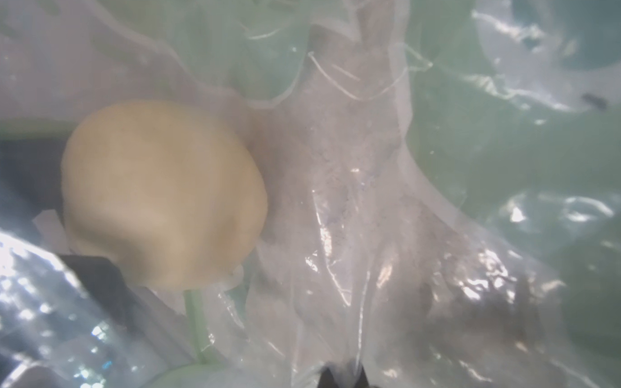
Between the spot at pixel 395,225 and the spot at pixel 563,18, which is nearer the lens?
The spot at pixel 563,18.
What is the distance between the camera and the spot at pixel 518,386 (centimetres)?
8.7 cm.
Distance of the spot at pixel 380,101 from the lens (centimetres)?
8.8 cm.
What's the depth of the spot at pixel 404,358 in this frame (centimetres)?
10.8 cm.
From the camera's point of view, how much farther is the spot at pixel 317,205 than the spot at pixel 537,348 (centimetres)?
3.3 cm.
